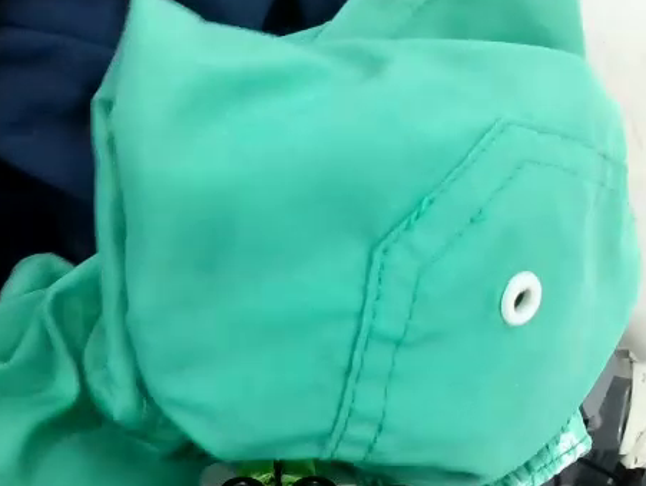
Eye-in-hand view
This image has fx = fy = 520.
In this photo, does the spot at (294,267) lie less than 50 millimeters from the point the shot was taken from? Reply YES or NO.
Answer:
NO.
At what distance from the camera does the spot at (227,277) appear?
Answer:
94 millimeters.
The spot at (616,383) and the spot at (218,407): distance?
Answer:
1856 millimeters.
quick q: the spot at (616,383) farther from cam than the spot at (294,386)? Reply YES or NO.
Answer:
YES.
